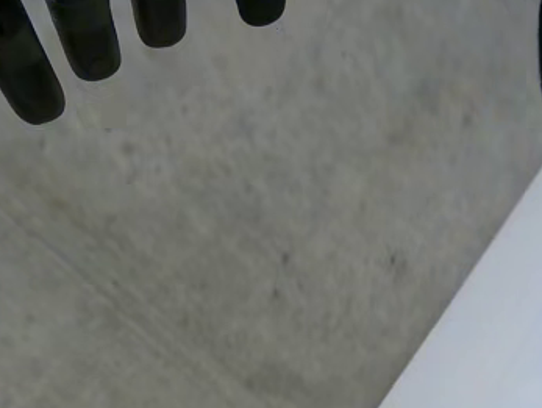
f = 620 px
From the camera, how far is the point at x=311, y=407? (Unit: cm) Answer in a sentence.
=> From the lens, the point at x=311, y=407 is about 58.4 cm away.
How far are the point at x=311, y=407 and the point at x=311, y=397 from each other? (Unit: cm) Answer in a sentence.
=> The direct distance between the point at x=311, y=407 and the point at x=311, y=397 works out to 0.9 cm.
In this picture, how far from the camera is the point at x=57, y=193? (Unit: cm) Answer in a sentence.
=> From where the picture was taken, the point at x=57, y=193 is about 57.5 cm away.
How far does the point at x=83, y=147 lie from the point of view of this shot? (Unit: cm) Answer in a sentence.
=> Looking through the camera, the point at x=83, y=147 is about 59.3 cm away.
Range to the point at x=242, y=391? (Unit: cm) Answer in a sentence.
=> The point at x=242, y=391 is at a depth of 57.1 cm.
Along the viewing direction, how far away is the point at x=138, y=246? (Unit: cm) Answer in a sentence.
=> The point at x=138, y=246 has a depth from the camera of 58.2 cm.
